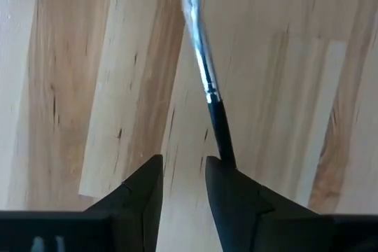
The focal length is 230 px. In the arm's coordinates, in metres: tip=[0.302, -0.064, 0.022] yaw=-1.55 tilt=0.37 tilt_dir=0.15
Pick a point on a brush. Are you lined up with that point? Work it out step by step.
Brush: pixel (211, 99)
Going straight down, the gripper lands at: (187, 161)
Error right in the image: about 0.014 m
Error up in the image: about 0.036 m
Image right, in the arm's axes = (cos(yaw), sin(yaw)) = (cos(-1.55), sin(-1.55)) = (0.021, -1.000)
Image up, in the arm's axes = (-sin(yaw), cos(yaw)) = (1.000, 0.021)
Move = error right * image right + error up * image up = 0.014 * (0.021, -1.000) + 0.036 * (1.000, 0.021) = (0.036, -0.013) m
New position = tip + move = (0.302, -0.064) + (0.036, -0.013) = (0.338, -0.077) m
Distance to move = sqrt(0.036^2 + (-0.013)^2) = 0.038 m
Lined up (within 0.02 m)? 0.038 >= 0.02, so no
